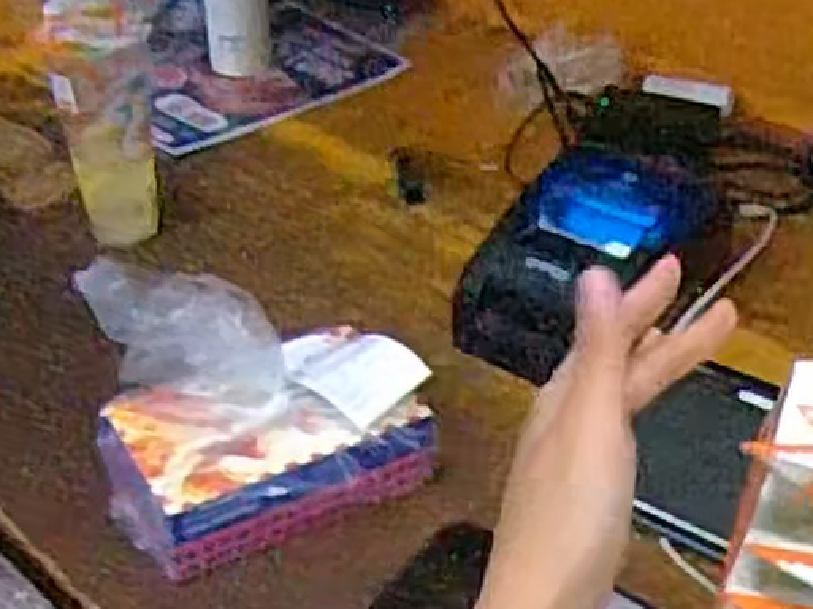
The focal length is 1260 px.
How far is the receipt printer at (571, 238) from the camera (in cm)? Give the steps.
Edge pixels: (490, 363), (685, 169)
Real size ≈ 20.0 cm
Size in pixels = √((685 − 490)² + (363 − 169)²) = 275 px
Depth = focal length × real size / size in pixels = 1260 × 20.0 / 275 = 91.6 cm
